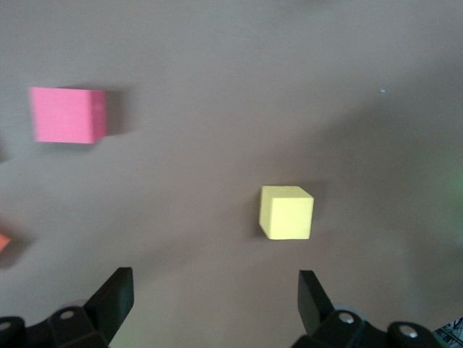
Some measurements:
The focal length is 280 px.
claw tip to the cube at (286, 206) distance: 24 cm
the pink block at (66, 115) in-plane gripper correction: Left: 18 cm and up: 12 cm
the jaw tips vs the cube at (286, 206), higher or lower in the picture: Lower
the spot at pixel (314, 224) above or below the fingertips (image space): Above
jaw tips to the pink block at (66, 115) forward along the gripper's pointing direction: 16 cm
